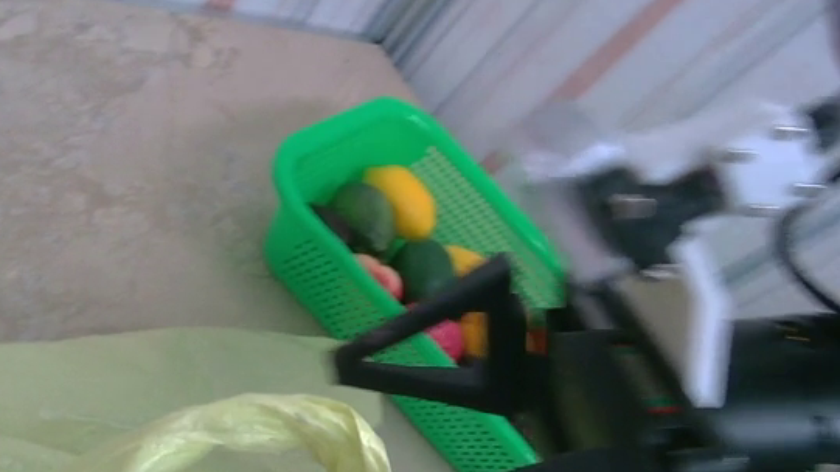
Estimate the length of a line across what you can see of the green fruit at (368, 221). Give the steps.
Physical size ≈ 7.0 cm
Edge pixels: (347, 185), (386, 251)
Size in pixels = √((386 - 347)² + (251 - 185)²) = 77 px
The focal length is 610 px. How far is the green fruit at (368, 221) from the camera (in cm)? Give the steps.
Depth = focal length × physical size / size in pixels = 610 × 7.0 / 77 = 55.5 cm
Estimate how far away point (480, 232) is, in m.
0.636
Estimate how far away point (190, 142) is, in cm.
54.3
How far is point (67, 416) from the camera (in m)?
0.358
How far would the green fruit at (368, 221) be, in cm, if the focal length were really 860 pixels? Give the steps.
Depth = focal length × physical size / size in pixels = 860 × 7.0 / 77 = 78.2 cm
